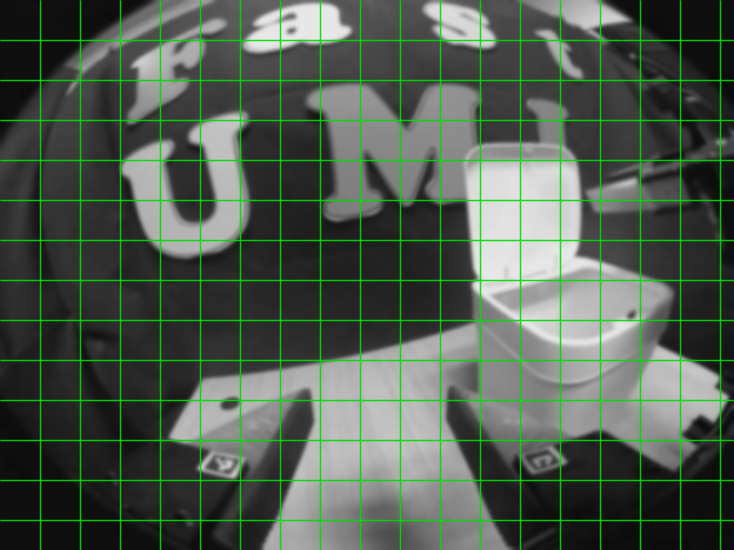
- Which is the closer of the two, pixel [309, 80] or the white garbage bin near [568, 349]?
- the white garbage bin near [568, 349]
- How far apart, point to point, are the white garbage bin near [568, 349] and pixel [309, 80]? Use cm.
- 60.0 cm
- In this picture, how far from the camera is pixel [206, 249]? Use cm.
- 47.5 cm
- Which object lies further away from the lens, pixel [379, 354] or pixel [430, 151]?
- pixel [379, 354]
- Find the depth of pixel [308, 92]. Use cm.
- 39.9 cm
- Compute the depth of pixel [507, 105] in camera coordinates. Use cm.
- 47.2 cm
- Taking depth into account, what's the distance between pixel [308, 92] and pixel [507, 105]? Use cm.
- 45.5 cm
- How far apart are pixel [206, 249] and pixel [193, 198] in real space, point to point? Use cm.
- 11.9 cm
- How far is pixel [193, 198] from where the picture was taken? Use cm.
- 43.0 cm
